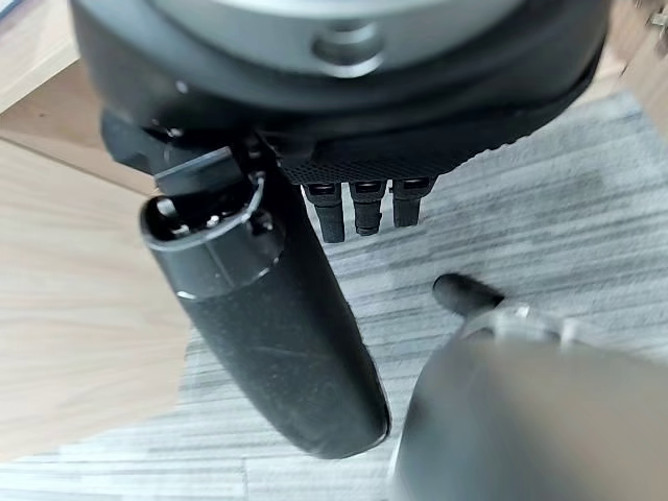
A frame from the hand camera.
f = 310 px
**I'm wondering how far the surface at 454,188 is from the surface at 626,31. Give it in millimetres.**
approximately 300 millimetres

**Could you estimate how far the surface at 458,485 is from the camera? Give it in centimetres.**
approximately 15.7 centimetres

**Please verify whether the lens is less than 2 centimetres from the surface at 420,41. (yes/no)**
no

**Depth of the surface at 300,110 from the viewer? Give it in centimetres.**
approximately 5.1 centimetres

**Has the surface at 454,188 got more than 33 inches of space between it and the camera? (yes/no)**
no

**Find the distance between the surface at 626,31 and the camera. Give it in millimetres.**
approximately 424 millimetres

